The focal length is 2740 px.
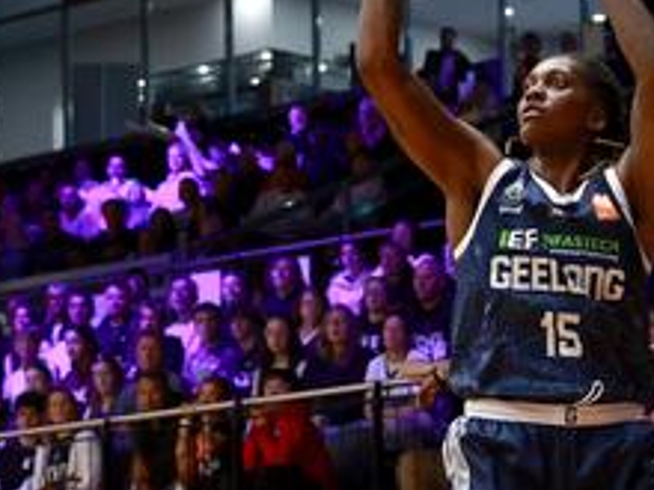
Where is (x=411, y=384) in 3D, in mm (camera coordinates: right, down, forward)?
(414, 683, 13383)

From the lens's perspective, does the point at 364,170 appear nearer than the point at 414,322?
No

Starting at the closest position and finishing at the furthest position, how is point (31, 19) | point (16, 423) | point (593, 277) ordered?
point (593, 277), point (16, 423), point (31, 19)

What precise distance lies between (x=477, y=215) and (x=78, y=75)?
21.2 metres

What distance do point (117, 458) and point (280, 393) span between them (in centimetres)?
106

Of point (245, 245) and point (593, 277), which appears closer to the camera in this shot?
point (593, 277)

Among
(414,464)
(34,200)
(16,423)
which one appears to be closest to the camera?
(414,464)

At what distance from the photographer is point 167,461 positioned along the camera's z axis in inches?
563

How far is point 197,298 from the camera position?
17.6m

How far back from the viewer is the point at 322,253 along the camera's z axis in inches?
697

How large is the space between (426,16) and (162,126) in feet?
8.54

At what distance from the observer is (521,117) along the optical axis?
5324mm

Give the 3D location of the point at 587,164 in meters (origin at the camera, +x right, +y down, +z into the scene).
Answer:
(0.51, -0.16, 5.41)

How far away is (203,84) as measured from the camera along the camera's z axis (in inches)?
987

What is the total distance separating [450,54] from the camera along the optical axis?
2081 centimetres

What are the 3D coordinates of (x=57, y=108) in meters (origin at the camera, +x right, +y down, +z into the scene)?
(-2.59, -1.32, 26.44)

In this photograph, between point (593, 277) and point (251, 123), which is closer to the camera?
point (593, 277)

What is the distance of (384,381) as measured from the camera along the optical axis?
1360 cm

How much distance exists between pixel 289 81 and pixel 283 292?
8.12m

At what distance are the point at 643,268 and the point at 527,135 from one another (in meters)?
0.34

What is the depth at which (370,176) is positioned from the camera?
18.8 meters

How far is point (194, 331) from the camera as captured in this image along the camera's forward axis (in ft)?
52.8

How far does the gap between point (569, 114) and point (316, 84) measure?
61.4 ft
